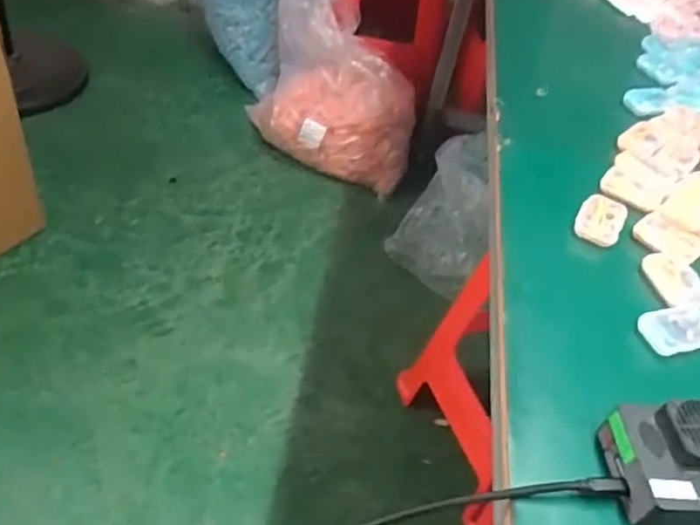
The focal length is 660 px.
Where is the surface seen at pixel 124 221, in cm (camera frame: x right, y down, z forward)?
(-54.3, -9.6, 155.4)

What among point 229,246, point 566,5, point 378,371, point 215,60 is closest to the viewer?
point 566,5

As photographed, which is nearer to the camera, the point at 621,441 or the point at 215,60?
the point at 621,441

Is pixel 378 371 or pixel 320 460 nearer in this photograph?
pixel 320 460

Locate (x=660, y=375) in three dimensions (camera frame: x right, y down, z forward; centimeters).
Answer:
(22.9, 8.4, 50.4)

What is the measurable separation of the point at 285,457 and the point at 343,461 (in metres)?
0.10

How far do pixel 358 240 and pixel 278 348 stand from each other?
1.285ft

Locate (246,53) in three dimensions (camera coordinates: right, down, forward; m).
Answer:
(-0.329, -0.651, 2.055)

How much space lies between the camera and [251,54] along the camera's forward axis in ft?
6.68

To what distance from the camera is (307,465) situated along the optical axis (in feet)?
3.79

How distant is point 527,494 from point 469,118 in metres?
1.65

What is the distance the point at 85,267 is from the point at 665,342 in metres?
1.28

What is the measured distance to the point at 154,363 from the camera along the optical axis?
4.249ft

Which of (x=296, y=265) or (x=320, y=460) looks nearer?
(x=320, y=460)

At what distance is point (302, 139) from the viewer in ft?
5.71

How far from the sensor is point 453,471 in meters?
1.20

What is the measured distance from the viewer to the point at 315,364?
138.8 cm

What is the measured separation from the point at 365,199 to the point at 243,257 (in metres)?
0.41

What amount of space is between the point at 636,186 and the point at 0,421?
1098 millimetres

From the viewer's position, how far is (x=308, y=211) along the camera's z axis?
1747 mm

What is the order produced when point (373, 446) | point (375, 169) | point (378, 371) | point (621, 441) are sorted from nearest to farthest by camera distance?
point (621, 441), point (373, 446), point (378, 371), point (375, 169)

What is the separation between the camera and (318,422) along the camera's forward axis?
1.28 meters

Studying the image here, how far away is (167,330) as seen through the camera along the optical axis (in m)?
1.37
